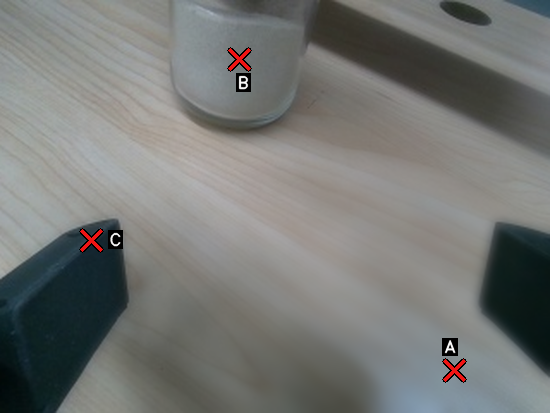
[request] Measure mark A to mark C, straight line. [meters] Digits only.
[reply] 0.129
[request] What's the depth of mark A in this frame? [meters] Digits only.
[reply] 0.135
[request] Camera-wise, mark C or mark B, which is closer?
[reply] mark C
